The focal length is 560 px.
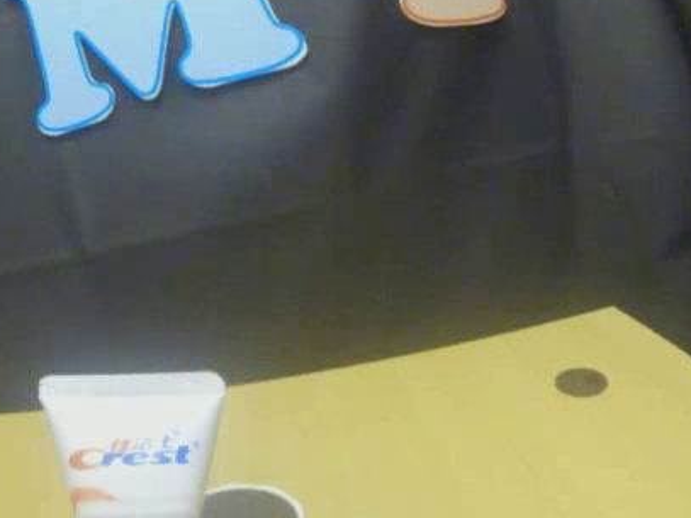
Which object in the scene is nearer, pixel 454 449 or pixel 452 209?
pixel 454 449

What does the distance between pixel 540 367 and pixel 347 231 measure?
284 millimetres

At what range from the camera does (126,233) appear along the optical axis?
619 mm

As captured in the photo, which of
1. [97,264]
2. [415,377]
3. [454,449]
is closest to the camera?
[454,449]

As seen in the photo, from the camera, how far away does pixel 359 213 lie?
2.127ft

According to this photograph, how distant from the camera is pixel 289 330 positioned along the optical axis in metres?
0.662

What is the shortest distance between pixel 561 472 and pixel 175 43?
62.8 centimetres

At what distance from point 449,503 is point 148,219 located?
1.589ft

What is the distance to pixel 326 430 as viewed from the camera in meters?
0.454

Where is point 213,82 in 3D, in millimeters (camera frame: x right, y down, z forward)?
(-141, -238, 602)

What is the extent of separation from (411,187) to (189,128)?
0.273 metres

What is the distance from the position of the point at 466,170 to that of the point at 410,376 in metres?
0.289

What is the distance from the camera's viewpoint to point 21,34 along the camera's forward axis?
56.4 cm

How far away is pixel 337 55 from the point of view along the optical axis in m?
0.610

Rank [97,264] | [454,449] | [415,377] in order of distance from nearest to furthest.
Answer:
[454,449] → [415,377] → [97,264]

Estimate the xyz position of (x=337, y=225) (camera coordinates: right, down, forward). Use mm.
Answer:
(-9, -45, 647)

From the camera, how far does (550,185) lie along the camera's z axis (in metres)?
0.675

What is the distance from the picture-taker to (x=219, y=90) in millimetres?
605

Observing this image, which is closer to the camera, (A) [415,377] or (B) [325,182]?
(A) [415,377]

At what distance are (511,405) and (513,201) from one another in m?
0.314

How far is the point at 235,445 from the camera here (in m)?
0.441

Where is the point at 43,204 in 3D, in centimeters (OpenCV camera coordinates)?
(-36.9, -8.4, 60.1)

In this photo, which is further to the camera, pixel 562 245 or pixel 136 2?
pixel 562 245
